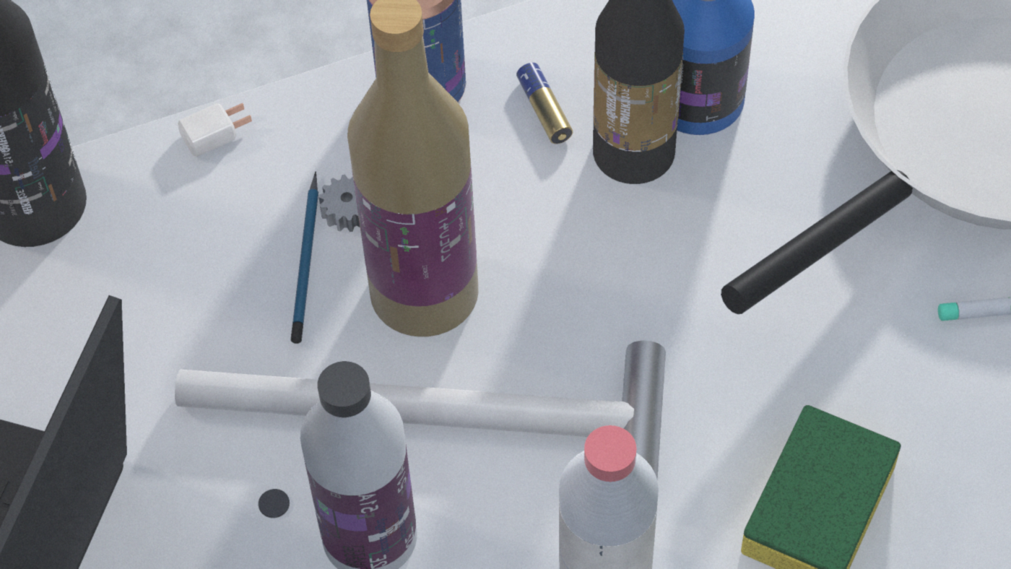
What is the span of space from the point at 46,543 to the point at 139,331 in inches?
10.00

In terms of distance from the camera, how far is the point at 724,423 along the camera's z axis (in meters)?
1.435

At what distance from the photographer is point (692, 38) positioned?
147.9cm

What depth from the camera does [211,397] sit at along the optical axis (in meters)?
1.431

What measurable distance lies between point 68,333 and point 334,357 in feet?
0.611

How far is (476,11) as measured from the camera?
2.703 meters

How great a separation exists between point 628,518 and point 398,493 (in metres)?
0.145

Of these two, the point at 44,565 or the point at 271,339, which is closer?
the point at 44,565

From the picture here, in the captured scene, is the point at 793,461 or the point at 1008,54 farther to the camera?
the point at 1008,54

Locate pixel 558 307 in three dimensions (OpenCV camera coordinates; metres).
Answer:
(0.037, 0.016, 1.487)

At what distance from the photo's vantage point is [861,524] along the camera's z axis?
1.358 metres

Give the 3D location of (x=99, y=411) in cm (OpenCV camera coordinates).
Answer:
(-24.3, 7.6, 128.4)

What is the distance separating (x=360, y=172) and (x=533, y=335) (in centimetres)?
20.6

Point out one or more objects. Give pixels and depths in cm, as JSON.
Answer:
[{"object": "bottle", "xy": [607, 505], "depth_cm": 125.3}]

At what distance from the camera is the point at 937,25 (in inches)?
63.24

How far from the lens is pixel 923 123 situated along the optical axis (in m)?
1.559

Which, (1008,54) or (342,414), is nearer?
(342,414)

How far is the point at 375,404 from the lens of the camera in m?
1.253
